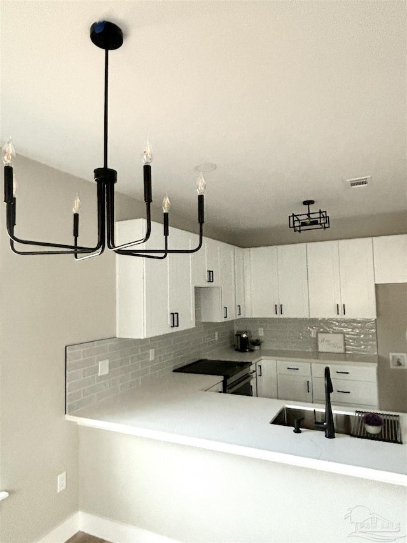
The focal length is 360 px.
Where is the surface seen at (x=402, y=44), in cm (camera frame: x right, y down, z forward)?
(73, -83, 132)

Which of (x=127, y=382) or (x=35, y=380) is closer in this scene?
(x=35, y=380)

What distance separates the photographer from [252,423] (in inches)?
89.2

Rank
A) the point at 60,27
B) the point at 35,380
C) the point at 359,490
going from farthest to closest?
the point at 35,380, the point at 359,490, the point at 60,27

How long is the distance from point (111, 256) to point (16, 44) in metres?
1.85

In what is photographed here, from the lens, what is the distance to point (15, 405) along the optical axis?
2186 mm

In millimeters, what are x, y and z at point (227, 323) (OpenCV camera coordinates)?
(348, 733, 5133)

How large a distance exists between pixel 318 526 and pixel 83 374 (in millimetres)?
1785

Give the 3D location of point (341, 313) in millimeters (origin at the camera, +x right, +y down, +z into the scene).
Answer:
(1658, 506, 4344)

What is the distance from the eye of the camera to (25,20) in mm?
1188

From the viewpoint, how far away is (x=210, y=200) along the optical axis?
3.45 metres

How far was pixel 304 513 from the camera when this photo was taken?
6.59 feet

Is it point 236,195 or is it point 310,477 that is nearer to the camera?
point 310,477

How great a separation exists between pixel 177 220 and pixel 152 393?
1.90 meters

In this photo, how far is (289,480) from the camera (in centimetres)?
205

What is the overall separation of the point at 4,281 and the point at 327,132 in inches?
81.6

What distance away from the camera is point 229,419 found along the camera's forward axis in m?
2.34

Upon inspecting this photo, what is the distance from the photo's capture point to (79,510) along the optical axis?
2617 mm

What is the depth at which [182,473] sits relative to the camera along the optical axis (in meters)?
2.32

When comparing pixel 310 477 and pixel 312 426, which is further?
pixel 312 426

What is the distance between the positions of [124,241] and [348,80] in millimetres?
2055

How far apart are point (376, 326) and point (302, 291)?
962mm

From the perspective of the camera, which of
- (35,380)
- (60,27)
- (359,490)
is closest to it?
(60,27)
